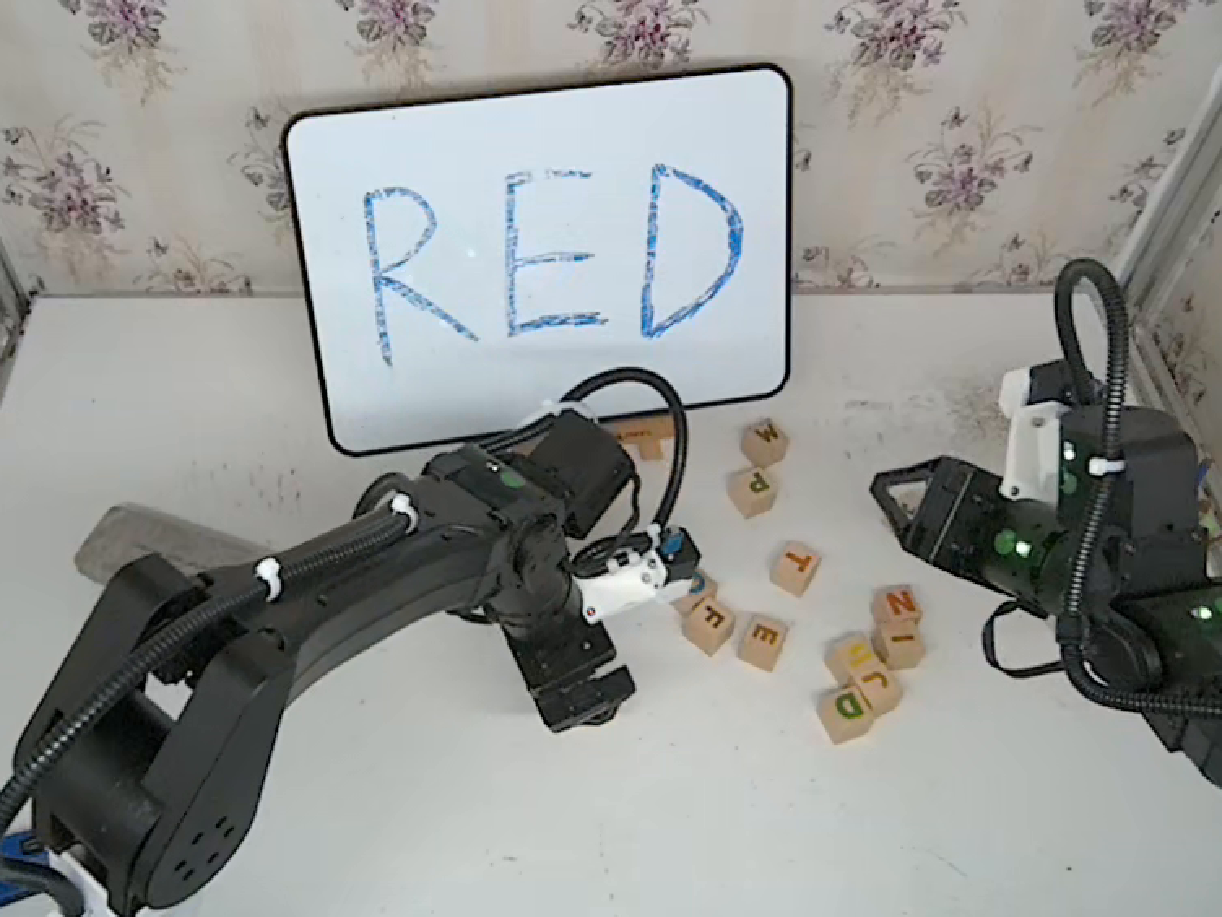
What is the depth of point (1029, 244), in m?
1.242
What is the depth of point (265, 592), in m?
0.527
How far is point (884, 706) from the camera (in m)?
0.925
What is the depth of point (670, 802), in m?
0.904
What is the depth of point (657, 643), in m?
0.976
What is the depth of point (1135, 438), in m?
0.605
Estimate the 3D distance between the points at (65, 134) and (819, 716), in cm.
85.1
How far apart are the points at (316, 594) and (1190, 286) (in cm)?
102.8
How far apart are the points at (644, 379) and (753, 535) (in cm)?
28.8
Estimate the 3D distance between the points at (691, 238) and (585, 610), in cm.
34.8
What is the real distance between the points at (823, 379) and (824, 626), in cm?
27.4
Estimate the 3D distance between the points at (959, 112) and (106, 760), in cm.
94.8
